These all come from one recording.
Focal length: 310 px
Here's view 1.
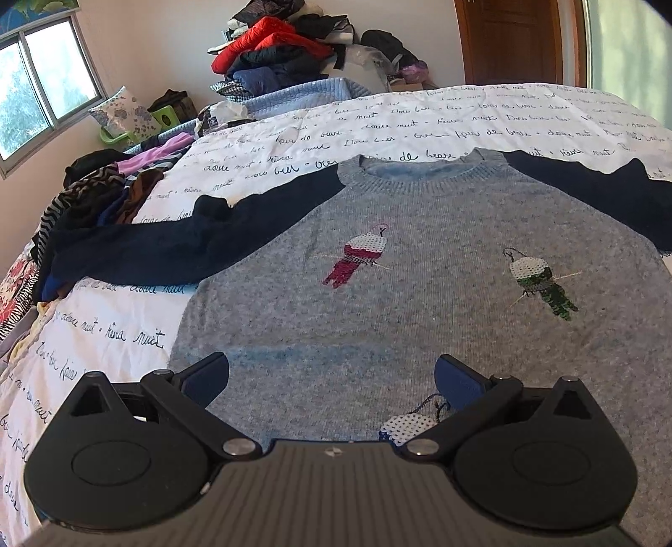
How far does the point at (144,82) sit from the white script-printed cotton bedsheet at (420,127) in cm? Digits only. 285.0
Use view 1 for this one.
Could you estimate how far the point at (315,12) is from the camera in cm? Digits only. 153.2
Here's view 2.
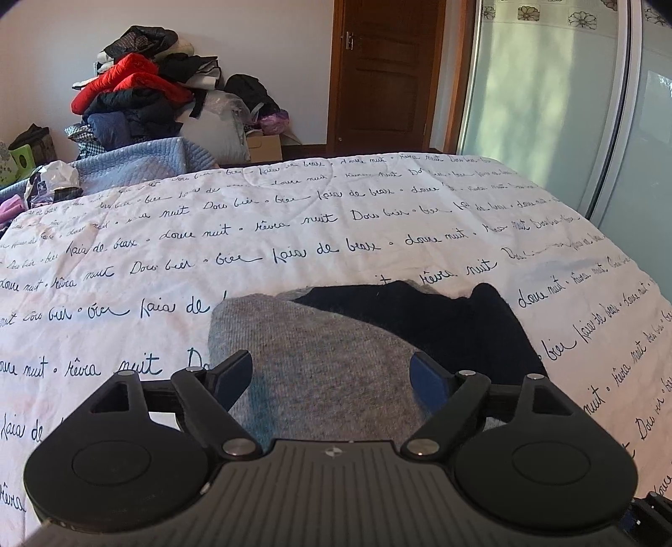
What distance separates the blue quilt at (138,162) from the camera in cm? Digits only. 66.1
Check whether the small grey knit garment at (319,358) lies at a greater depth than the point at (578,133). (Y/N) N
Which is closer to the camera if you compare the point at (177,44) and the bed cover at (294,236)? bed cover at (294,236)
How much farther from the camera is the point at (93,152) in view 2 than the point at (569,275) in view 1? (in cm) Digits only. 96.2
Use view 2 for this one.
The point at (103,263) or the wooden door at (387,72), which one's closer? point at (103,263)
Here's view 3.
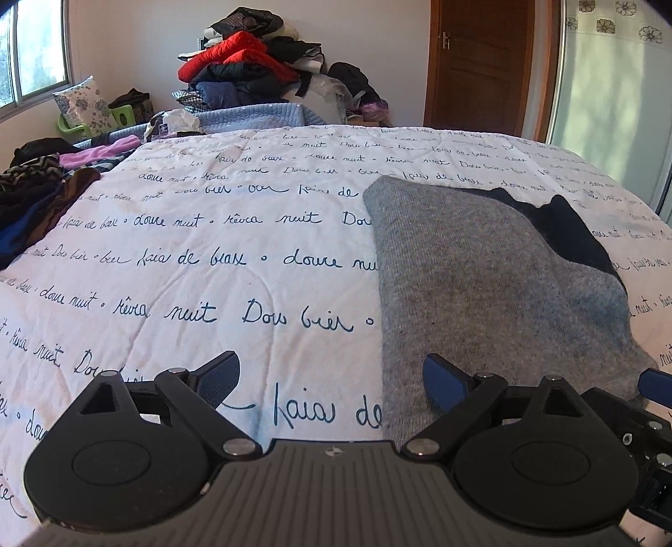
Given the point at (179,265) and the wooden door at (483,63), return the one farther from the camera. wooden door at (483,63)
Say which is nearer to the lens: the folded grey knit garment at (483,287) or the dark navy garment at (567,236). folded grey knit garment
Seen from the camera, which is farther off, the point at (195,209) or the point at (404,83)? point at (404,83)
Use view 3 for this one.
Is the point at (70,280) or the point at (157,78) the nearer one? point at (70,280)
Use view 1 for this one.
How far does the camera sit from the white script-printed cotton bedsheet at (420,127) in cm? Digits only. 44.1
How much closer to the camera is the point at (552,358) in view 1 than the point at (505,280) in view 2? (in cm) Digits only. 15.5
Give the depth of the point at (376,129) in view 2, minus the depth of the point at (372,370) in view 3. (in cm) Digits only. 210.3
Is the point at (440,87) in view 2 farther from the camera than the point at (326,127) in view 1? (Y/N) Y
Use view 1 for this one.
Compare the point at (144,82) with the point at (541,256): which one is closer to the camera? point at (541,256)
